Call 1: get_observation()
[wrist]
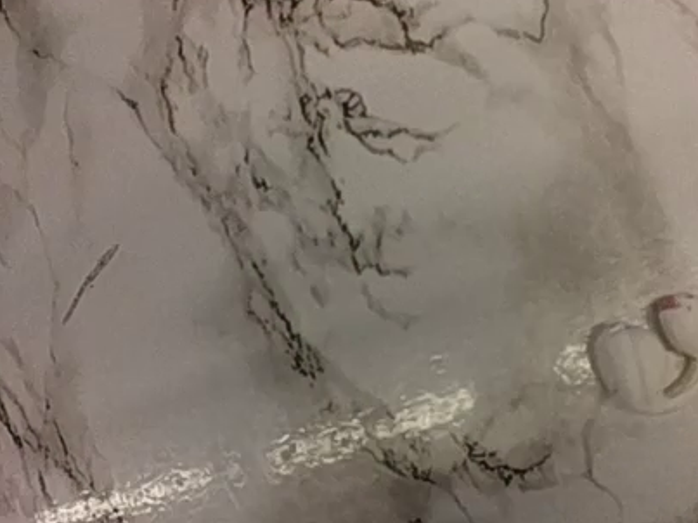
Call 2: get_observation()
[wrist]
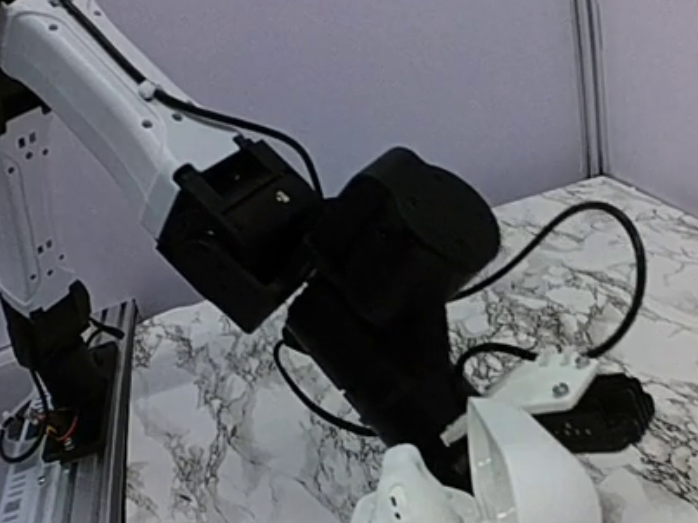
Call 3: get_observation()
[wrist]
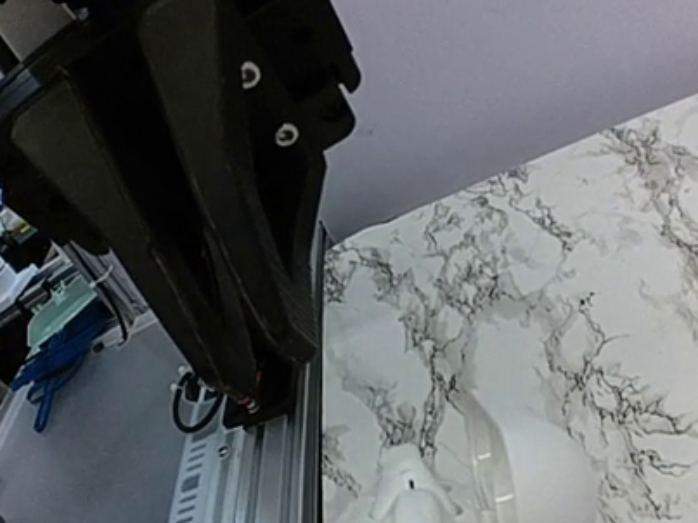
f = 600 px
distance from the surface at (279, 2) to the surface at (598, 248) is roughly 15.1 inches
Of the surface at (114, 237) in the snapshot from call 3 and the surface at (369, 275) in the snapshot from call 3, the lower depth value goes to the surface at (114, 237) in the snapshot from call 3.
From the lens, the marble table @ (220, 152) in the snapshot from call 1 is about 5.9 inches away.
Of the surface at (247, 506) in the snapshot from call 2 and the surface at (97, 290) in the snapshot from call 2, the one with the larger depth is the surface at (97, 290) in the snapshot from call 2.
